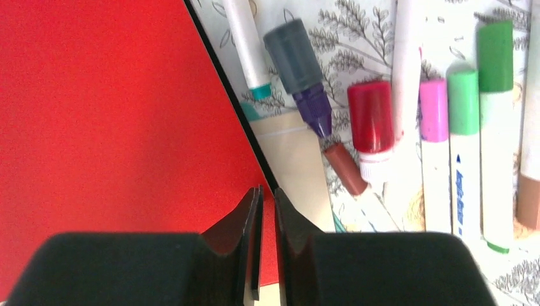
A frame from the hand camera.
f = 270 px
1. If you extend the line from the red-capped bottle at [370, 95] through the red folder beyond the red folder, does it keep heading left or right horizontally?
left
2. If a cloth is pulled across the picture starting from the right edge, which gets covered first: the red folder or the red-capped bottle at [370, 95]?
the red-capped bottle
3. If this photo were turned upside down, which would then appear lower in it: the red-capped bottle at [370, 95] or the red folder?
the red-capped bottle
